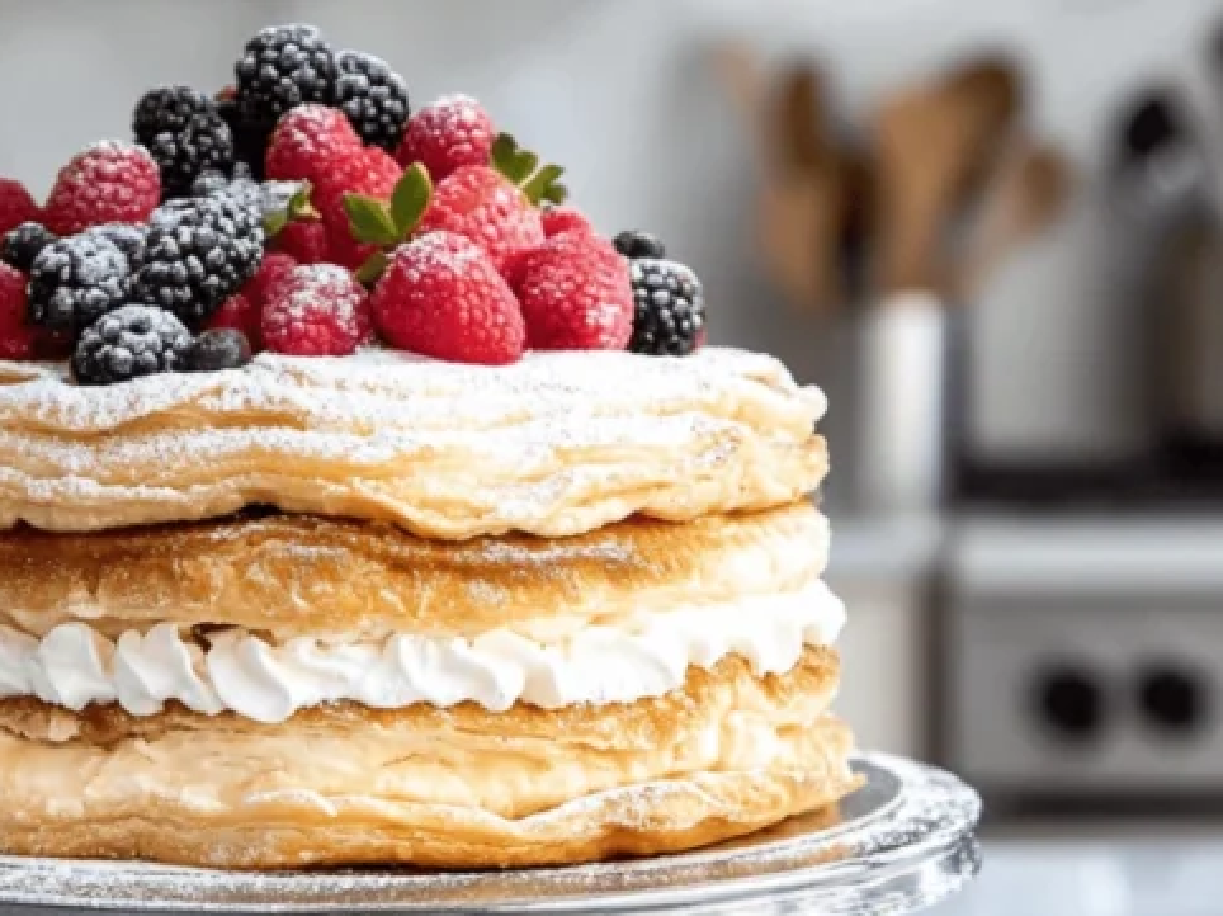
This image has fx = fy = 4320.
the raspberry near column 447, row 303 camera range (millimetres): 790
depth at the layered cake near column 300, row 518 (millimetres): 777
depth at the golden pastry layer near column 305, row 775 (millimetres): 769
the spot at pixel column 673, row 645 distance from viewpoint (millimetres): 797
the spot at pixel column 36, row 838 depth estimate (millimetres): 778
Distance (the raspberry near column 447, row 303, the golden pastry layer near column 305, row 775) (millimetres): 92
